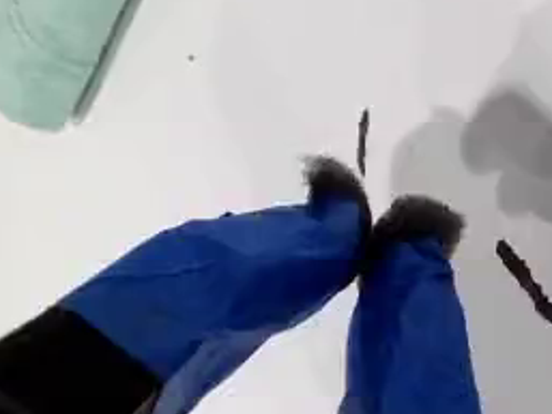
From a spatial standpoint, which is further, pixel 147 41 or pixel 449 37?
pixel 147 41

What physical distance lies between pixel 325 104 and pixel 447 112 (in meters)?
0.028

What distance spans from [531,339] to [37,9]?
5.81 inches

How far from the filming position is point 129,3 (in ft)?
0.766

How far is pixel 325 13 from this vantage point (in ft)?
0.638

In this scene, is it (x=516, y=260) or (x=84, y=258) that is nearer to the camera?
(x=516, y=260)

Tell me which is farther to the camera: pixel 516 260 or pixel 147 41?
pixel 147 41

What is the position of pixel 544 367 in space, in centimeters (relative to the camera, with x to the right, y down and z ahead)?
(4.3, 2.6, 16.6)

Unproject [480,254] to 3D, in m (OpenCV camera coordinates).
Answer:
(0.034, 0.008, 0.173)

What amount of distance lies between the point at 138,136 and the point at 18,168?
59mm

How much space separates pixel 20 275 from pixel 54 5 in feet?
0.255

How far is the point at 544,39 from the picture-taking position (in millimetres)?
161

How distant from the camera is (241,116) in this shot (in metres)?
0.213

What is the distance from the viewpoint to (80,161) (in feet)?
0.855

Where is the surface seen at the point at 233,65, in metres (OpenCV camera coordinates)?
(-0.008, -0.028, 0.214)

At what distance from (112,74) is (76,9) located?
1.7cm

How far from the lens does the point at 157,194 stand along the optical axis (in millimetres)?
237

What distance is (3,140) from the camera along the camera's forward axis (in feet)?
0.953

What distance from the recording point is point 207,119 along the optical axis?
0.725 feet

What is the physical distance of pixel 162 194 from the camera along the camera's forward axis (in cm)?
23.6

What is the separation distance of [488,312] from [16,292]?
162mm
